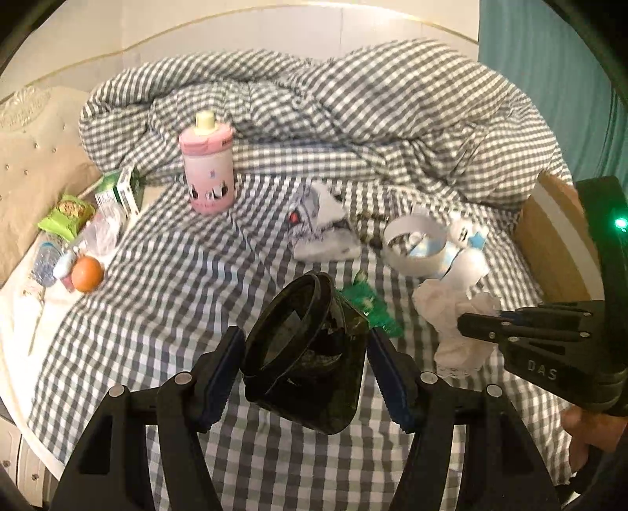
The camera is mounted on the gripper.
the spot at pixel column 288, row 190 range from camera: 404 mm
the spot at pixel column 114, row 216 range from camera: 315 mm
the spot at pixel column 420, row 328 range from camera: 223 mm
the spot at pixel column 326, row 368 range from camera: 96 mm
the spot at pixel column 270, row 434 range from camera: 153 mm
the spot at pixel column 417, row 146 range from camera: 382 mm
